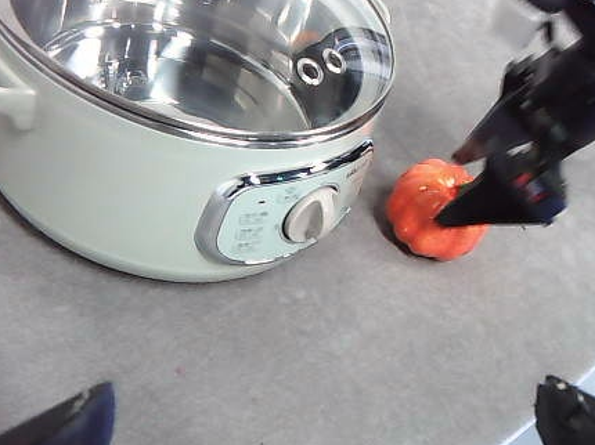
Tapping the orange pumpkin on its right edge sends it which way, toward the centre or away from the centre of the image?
Toward the centre
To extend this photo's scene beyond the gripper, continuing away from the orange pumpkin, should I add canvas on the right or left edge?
Left
